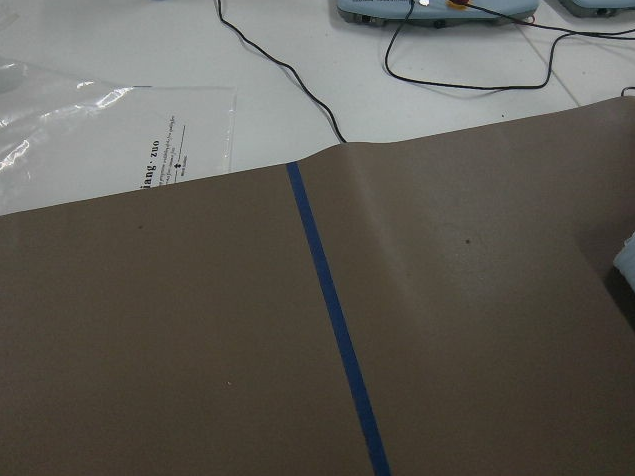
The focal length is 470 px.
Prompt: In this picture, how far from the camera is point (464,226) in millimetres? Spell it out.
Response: three hundred eighty-four millimetres

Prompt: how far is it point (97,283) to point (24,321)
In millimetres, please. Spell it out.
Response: fifty-five millimetres

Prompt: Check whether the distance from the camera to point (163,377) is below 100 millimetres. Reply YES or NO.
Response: NO

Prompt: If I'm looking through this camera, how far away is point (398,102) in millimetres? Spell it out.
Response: six hundred twelve millimetres

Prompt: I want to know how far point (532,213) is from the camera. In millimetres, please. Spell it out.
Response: three hundred ninety-one millimetres

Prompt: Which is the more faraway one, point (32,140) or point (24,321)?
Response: point (32,140)

